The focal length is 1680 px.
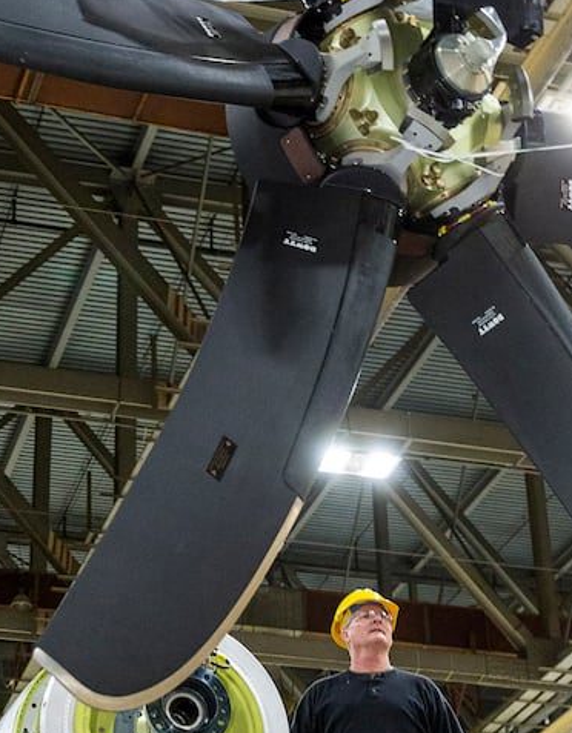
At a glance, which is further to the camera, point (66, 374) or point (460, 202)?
point (66, 374)

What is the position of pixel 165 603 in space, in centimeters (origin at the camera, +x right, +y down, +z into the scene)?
(-37, 72, 505)

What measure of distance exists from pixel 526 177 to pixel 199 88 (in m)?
1.73

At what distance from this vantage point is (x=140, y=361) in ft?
70.3

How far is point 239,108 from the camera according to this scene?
6260 millimetres

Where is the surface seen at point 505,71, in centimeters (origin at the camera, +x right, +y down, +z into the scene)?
(78, -105, 605)

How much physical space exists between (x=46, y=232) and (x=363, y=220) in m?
12.3

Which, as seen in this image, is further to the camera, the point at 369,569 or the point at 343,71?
the point at 369,569

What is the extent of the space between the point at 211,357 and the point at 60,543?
13.1 metres

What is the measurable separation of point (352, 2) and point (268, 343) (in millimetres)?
1221

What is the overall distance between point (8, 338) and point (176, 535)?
15.0 m

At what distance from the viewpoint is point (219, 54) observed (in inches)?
218

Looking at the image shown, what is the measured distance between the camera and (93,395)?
620 inches

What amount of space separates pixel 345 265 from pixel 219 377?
0.69 m

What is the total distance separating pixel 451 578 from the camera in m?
25.3

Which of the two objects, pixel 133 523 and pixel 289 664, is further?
pixel 289 664

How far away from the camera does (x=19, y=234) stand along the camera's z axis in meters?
17.8

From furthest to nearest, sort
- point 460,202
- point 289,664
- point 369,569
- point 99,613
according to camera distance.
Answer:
point 369,569 > point 289,664 > point 460,202 > point 99,613

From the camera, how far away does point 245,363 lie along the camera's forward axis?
5540 mm

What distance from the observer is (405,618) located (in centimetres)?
2091

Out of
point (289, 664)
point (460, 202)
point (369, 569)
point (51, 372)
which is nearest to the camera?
point (460, 202)

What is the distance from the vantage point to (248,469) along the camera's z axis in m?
5.31

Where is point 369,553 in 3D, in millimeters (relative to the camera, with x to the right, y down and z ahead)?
(1268, 2842, 25387)
